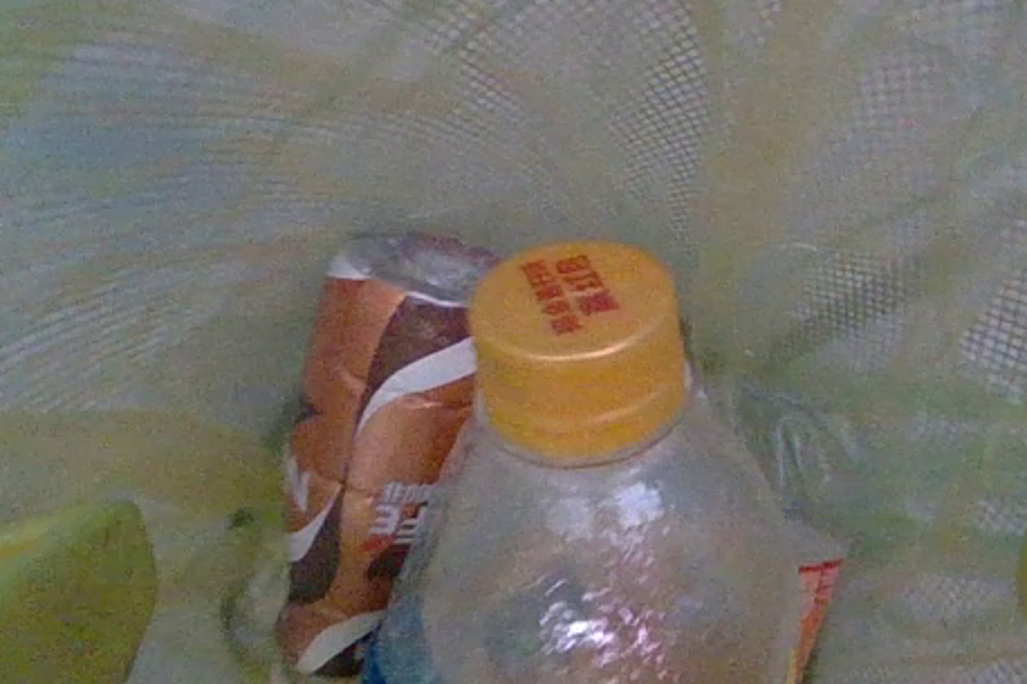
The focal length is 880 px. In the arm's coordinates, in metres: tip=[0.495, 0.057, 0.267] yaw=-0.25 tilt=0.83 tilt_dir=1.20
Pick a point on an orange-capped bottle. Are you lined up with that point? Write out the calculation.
Orange-capped bottle: at (579, 568)
Spot straight below the gripper: (539, 548)
Error right in the image ≈ 0.007 m
Error up in the image ≈ -0.003 m
Image right, in the arm's axes = (cos(yaw), sin(yaw)) = (cos(-0.25), sin(-0.25)) = (0.969, -0.247)
Image up, in the arm's axes = (-sin(yaw), cos(yaw)) = (0.247, 0.969)
Move = error right × image right + error up × image up = 0.007 × (0.969, -0.247) + (-0.003) × (0.247, 0.969) = (0.006, -0.005) m
Goal = tip + move = (0.495, 0.057) + (0.006, -0.005) = (0.501, 0.052) m
Length of the move = √(0.006² + (-0.005)²) = 0.008 m
Lined up (within 0.02 m)? 0.008 < 0.02, so yes
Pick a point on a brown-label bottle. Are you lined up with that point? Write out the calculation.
Brown-label bottle: at (377, 424)
Spot straight below the gripper: (539, 548)
Error right in the image ≈ -0.037 m
Error up in the image ≈ 0.032 m
Image right, in the arm's axes = (cos(yaw), sin(yaw)) = (cos(-0.25), sin(-0.25)) = (0.969, -0.247)
Image up, in the arm's axes = (-sin(yaw), cos(yaw)) = (0.247, 0.969)
Move = error right × image right + error up × image up = -0.037 × (0.969, -0.247) + 0.032 × (0.247, 0.969) = (-0.028, 0.040) m
Goal = tip + move = (0.495, 0.057) + (-0.028, 0.040) = (0.467, 0.097) m
Length of the move = √((-0.028)² + 0.040²) = 0.049 m
Lined up (within 0.02 m)? 0.049 ≥ 0.02, so no
